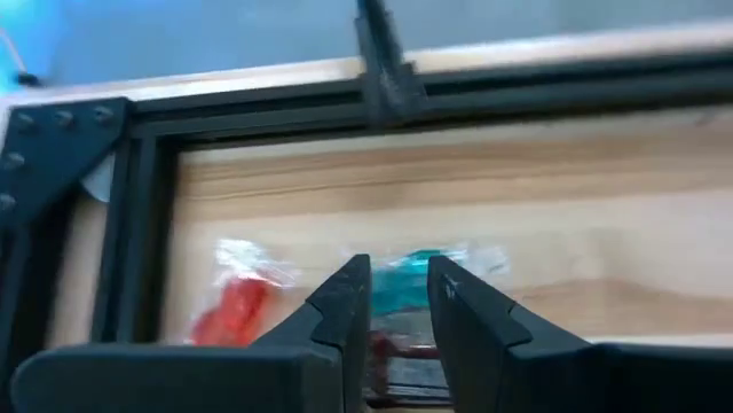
the teal candy seen at (x=408, y=281) lateral position vs fingertips: Right by 0.2 inches
the dark red candy seen at (x=399, y=347) fingertip range: 2.0 inches
Aim at the teal candy seen at (x=408, y=281) image vertical direction: Down
